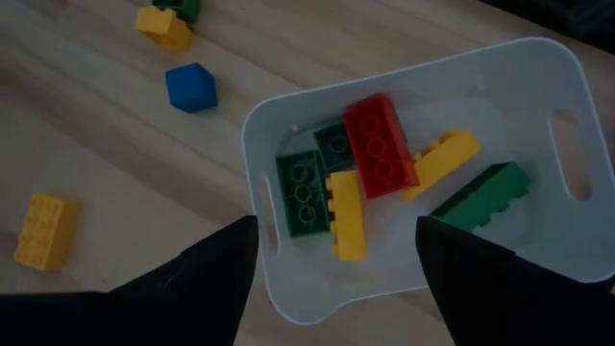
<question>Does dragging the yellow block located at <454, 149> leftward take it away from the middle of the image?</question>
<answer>No.</answer>
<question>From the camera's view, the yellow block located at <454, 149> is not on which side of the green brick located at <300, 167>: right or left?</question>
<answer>Left.</answer>
